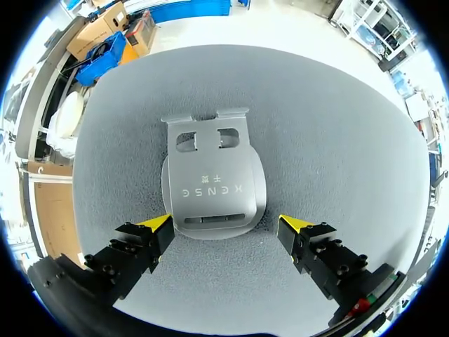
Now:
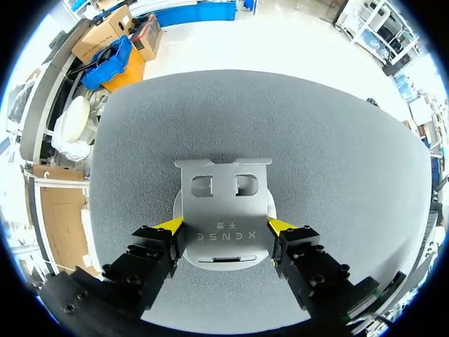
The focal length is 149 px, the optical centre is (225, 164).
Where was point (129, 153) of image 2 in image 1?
[111, 125]
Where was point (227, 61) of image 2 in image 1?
hidden
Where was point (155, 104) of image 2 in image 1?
[139, 78]
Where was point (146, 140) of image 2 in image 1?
[128, 110]
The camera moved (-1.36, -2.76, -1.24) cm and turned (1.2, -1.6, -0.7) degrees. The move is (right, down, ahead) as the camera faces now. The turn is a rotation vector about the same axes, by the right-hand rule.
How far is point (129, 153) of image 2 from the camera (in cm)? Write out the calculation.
In image 1: (111, 125)
Lens distortion: too large to triangulate
Estimated depth ~ 13.4 cm
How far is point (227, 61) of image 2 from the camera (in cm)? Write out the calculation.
In image 1: hidden, so can't triangulate
Estimated depth ~ 101.8 cm
